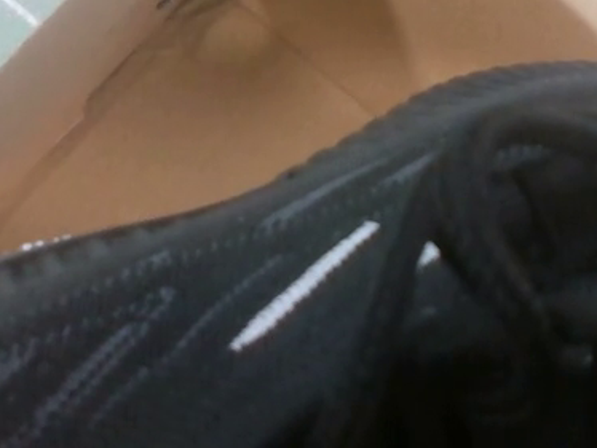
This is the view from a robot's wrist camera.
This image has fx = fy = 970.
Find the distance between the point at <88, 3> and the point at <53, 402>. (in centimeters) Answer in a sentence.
In the real scene, the point at <88, 3> and the point at <53, 402> are separated by 19.4 cm, point to point.
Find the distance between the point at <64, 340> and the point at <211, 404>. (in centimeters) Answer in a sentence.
In the real scene, the point at <64, 340> and the point at <211, 404> are separated by 1.7 cm, point to point.
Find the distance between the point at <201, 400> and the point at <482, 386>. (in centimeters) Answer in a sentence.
In the real scene, the point at <201, 400> and the point at <482, 386> are separated by 4.2 cm, point to point.
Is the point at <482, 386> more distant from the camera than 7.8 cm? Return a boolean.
True
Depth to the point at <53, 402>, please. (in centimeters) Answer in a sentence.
The point at <53, 402> is at a depth of 9.9 cm.
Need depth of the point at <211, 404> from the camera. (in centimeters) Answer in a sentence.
Measured from the camera, the point at <211, 404> is 10.6 cm away.
